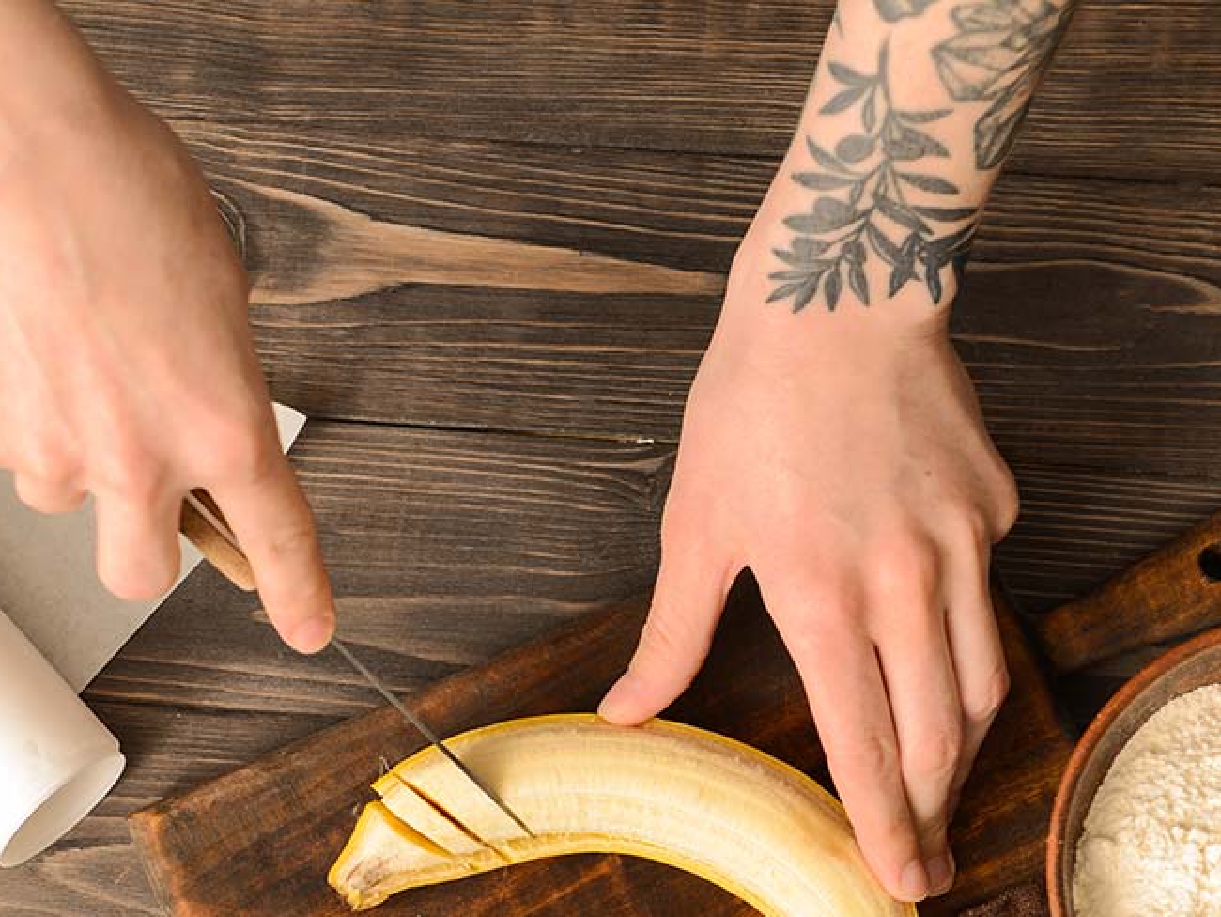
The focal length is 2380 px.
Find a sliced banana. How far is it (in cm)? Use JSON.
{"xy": [639, 820], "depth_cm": 71.9}
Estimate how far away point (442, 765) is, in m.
0.717
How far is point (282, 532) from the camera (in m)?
0.611
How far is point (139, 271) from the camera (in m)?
0.582
